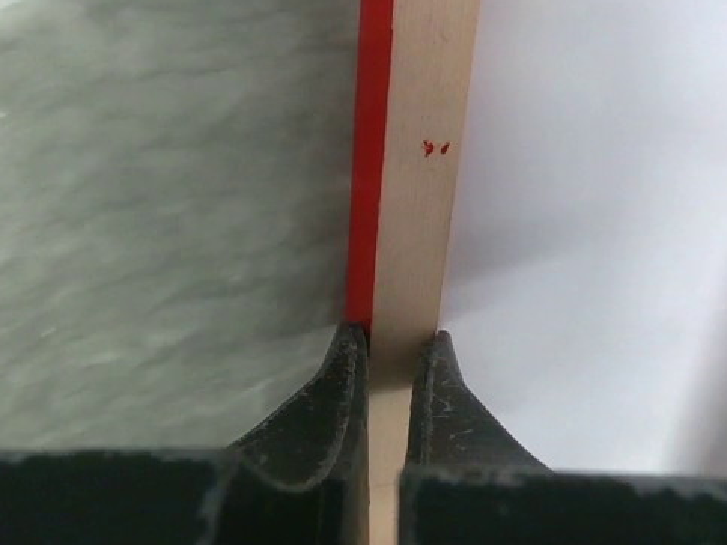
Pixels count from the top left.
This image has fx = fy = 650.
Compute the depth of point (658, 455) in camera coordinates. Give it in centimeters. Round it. 22 centimeters.
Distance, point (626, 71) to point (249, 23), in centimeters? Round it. About 9 centimeters apart.
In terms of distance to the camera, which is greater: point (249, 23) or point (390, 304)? The farther one is point (390, 304).
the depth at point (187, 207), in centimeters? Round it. Roughly 13 centimeters.
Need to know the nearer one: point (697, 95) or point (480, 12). The closer one is point (480, 12).
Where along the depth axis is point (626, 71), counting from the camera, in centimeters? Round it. About 15 centimeters.
